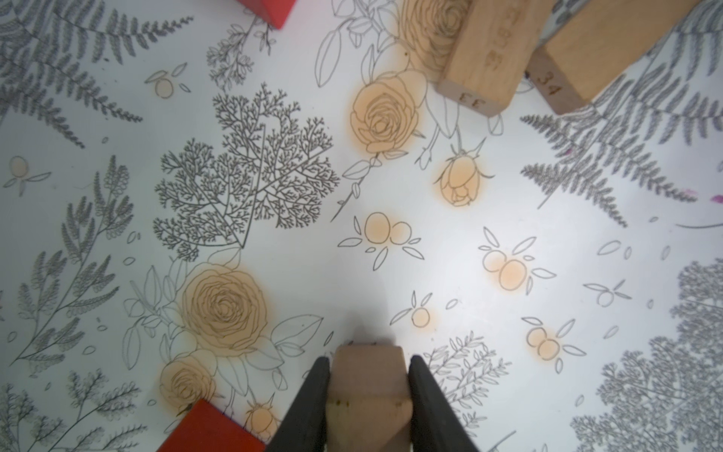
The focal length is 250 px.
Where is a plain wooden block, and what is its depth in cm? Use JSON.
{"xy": [503, 25], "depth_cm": 8.5}
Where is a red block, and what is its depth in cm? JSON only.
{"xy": [207, 430], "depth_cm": 11.3}
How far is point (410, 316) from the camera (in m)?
0.113
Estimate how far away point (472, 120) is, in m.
0.102
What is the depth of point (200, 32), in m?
0.101
